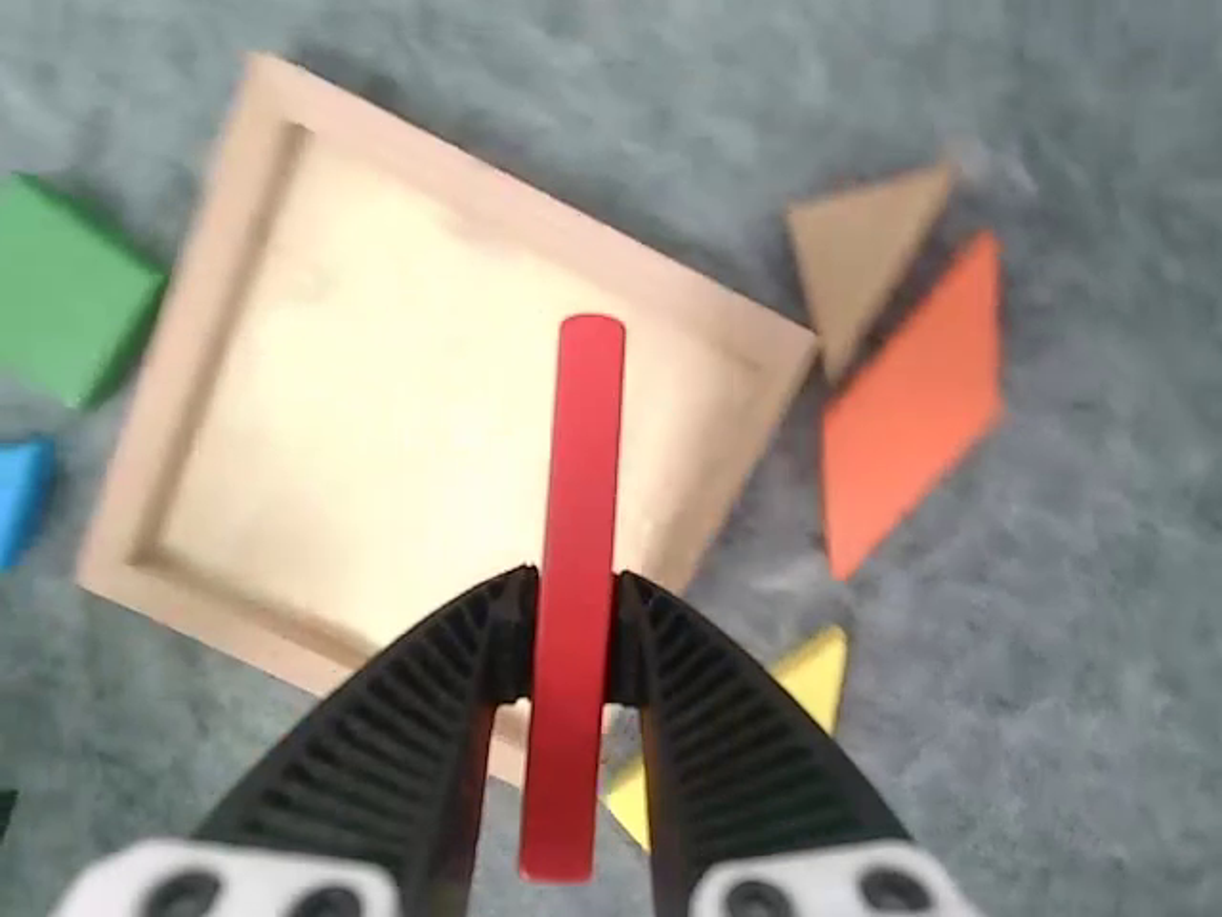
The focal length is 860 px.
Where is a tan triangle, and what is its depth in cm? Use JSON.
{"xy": [860, 237], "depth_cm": 17.1}
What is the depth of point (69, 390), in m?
0.188
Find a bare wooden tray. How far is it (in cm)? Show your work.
Pixel: (329, 467)
Edge pixels: (164, 313), (688, 576)
Size in pixels = sqrt((688 - 164)^2 + (576 - 313)^2) = 586 px
Physical size: about 12.4 cm
Depth = focal length * physical size / size in pixels = 860 * 12.4 / 586 = 18.2 cm
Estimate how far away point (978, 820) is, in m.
0.210
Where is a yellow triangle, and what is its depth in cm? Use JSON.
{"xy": [808, 673], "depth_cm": 19.3}
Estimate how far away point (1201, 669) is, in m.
0.198
